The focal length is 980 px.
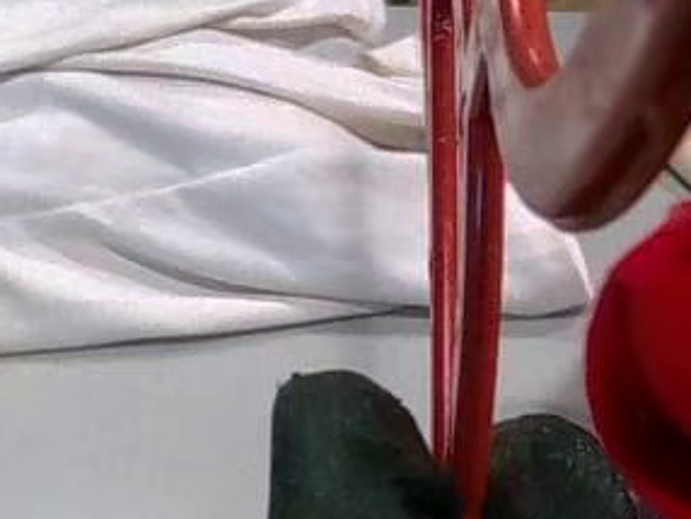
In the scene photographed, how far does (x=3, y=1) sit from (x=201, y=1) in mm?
74

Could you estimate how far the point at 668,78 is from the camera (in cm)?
5.4

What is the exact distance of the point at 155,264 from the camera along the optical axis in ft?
0.99

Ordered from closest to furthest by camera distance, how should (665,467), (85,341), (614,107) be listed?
(614,107)
(665,467)
(85,341)

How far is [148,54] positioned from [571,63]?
28.4 cm

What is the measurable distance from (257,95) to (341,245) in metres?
0.07

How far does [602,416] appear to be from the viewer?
23.6cm

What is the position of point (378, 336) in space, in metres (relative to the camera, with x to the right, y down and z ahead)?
(0.010, 0.025, 0.311)

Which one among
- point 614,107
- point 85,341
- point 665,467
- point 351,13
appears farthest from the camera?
point 351,13

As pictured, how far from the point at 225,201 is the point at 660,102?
10.45 inches

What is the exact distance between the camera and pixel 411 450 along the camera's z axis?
0.263 feet

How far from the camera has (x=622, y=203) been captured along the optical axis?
0.200 ft

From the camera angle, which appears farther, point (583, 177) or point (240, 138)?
point (240, 138)

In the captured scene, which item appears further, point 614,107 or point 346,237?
point 346,237

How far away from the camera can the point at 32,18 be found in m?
0.35

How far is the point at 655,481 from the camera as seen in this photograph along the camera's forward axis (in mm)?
232

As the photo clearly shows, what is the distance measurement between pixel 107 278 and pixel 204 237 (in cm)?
3.3

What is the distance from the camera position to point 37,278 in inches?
11.72

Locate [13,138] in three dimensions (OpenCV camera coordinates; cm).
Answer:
(-10.1, -3.6, 30.3)

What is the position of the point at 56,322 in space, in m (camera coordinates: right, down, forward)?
(-0.088, 0.019, 0.296)

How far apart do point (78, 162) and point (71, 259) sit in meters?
0.03

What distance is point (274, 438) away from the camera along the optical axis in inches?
3.43

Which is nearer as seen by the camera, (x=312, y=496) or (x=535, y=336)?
(x=312, y=496)
